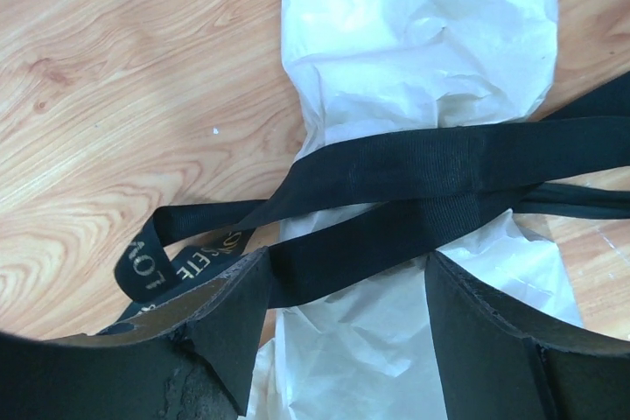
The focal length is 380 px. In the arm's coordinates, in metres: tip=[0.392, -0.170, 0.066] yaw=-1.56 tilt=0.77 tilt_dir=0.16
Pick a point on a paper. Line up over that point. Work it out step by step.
Paper: at (400, 65)
Spot straight below the gripper: (348, 257)
Gap right in the picture ≈ 0.018 m
Gap up in the picture ≈ 0.075 m
Picture right, in the arm's axes = (cos(yaw), sin(yaw)) = (cos(-1.56), sin(-1.56)) = (0.011, -1.000)
Picture up, in the arm's axes = (-sin(yaw), cos(yaw)) = (1.000, 0.011)
Move = gap right × picture right + gap up × picture up = 0.018 × (0.011, -1.000) + 0.075 × (1.000, 0.011) = (0.075, -0.017) m
New position = tip + move = (0.392, -0.170) + (0.075, -0.017) = (0.467, -0.187) m
Distance to move = √(0.075² + (-0.017)²) = 0.077 m
Lined up to begin with (within 0.02 m)? 0.077 ≥ 0.02, so no
